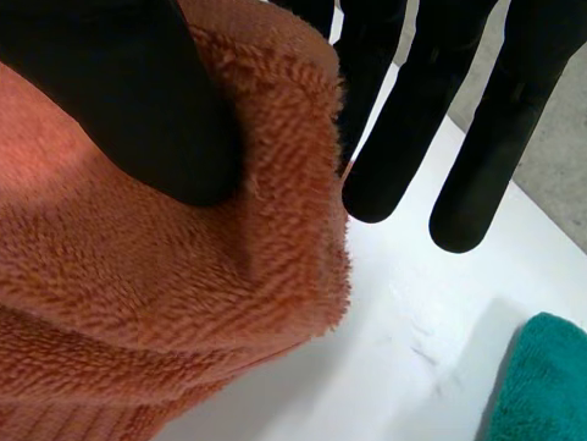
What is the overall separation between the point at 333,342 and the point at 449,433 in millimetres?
75

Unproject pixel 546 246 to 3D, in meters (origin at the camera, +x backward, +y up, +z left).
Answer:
(-0.497, -0.027, -0.267)

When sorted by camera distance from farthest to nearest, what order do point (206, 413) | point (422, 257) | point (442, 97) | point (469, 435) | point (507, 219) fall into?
point (507, 219) > point (422, 257) > point (469, 435) > point (206, 413) > point (442, 97)

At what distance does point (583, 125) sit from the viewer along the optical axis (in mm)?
520

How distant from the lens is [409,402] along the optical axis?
23.4 centimetres

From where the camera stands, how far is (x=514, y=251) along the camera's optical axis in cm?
43.4

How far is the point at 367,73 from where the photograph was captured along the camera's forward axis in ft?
0.43

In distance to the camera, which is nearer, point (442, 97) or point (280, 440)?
point (442, 97)

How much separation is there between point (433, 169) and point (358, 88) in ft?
1.12

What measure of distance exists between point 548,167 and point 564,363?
0.34 m

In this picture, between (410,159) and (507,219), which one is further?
(507,219)

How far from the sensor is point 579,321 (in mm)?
423

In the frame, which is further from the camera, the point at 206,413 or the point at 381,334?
the point at 381,334

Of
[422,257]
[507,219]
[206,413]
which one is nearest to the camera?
[206,413]

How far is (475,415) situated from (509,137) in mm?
192

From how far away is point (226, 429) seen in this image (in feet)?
0.57

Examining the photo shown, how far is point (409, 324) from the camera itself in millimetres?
274

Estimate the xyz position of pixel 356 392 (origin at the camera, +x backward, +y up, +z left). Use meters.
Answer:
(-0.220, -0.080, -0.029)

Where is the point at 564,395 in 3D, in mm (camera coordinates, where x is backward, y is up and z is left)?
(-255, -96, -149)

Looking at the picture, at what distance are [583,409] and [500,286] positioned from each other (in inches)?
5.18

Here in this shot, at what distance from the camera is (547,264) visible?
465mm

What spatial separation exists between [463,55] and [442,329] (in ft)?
0.66

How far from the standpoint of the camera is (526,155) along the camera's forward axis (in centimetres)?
56.1
